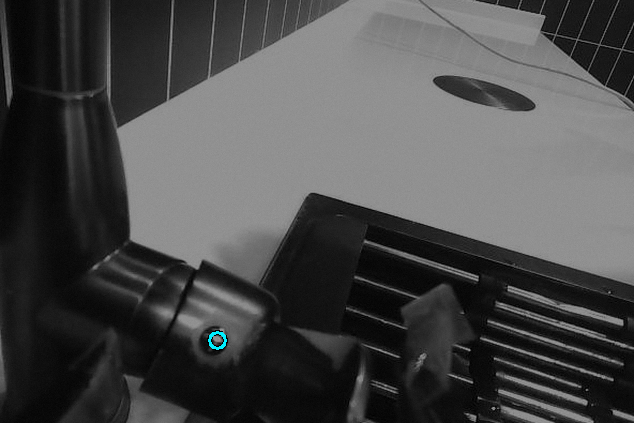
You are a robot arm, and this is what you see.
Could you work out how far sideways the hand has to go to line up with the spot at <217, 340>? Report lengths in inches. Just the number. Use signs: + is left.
0.6
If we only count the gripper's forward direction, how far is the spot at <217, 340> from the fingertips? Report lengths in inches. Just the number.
1.4
